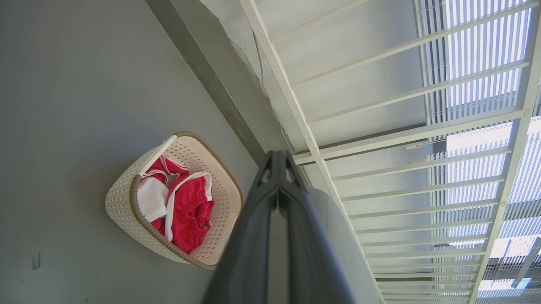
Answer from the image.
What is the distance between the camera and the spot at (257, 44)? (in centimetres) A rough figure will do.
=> 94
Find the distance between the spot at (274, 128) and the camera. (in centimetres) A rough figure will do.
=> 107
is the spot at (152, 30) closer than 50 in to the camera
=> yes
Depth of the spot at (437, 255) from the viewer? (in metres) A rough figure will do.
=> 1.22
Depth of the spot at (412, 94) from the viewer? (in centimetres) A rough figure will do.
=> 78
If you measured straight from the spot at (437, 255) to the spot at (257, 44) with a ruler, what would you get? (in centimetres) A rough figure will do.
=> 161
